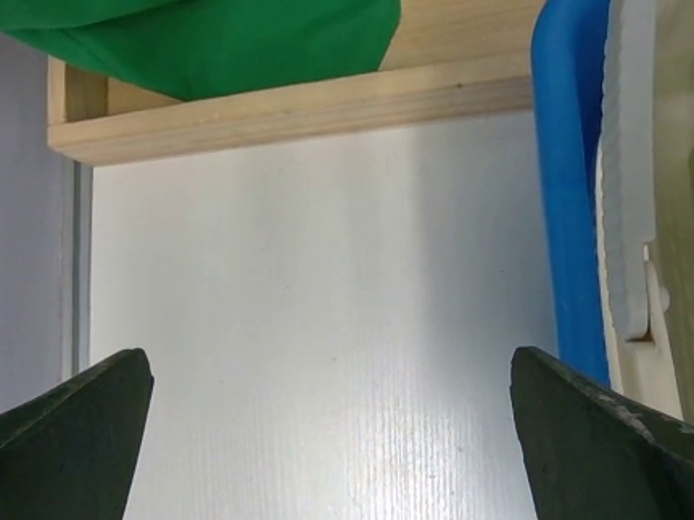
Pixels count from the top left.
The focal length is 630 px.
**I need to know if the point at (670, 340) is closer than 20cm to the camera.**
Yes

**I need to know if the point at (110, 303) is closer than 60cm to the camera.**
Yes

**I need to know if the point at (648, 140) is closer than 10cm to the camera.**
No

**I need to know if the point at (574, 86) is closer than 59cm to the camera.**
Yes

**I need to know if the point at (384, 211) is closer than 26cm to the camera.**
No

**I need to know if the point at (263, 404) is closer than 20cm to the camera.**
No

